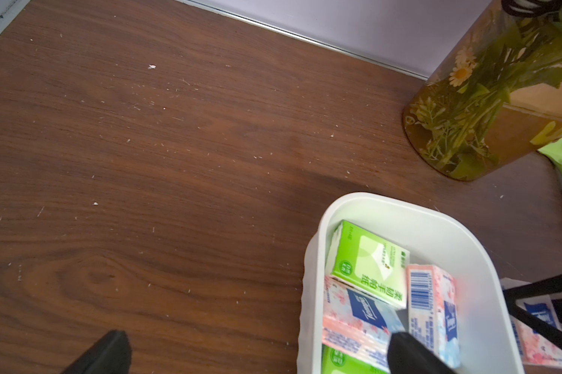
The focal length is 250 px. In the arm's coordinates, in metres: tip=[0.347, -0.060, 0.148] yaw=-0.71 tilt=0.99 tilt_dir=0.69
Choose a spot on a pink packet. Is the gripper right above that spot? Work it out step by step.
Pink packet: pixel (355, 315)
Going straight down, the gripper lands at: (224, 340)
Offset right in the picture ≈ 0.093 m
Offset up in the picture ≈ 0.014 m
Picture right, in the arm's axes = (cos(yaw), sin(yaw)) = (cos(-0.71), sin(-0.71)) = (0.758, -0.652)
Picture up, in the arm's axes = (-sin(yaw), cos(yaw)) = (0.652, 0.758)
Move = offset right × picture right + offset up × picture up = 0.093 × (0.758, -0.652) + 0.014 × (0.652, 0.758) = (0.080, -0.050) m
Target = tip + move = (0.347, -0.060) + (0.080, -0.050) = (0.427, -0.110) m
Length of the move = √(0.080² + (-0.050)²) = 0.094 m
Lined up (within 0.02 m)? 0.094 ≥ 0.02, so no
